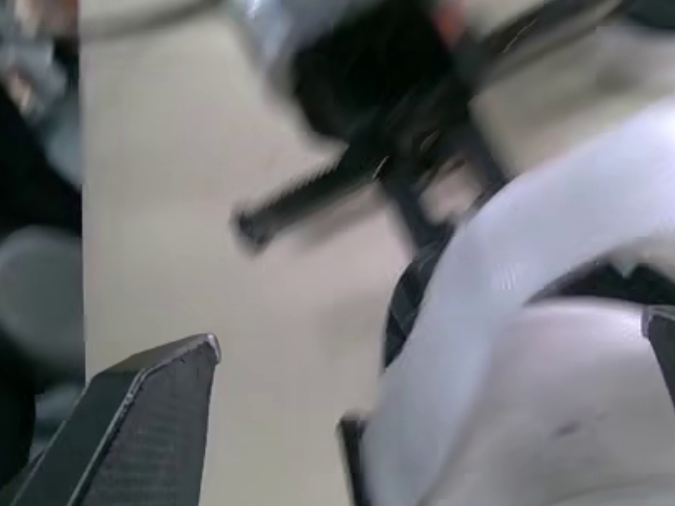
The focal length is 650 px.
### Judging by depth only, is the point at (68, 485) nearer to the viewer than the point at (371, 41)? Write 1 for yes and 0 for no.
1

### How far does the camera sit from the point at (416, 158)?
17.7 centimeters.

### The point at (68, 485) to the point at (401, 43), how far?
13.1 centimeters.

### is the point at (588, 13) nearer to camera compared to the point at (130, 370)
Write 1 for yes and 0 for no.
0

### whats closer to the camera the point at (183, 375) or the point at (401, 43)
The point at (183, 375).

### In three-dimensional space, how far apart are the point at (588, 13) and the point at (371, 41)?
6.1 centimeters.

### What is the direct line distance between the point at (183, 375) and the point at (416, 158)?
10.6 centimeters.

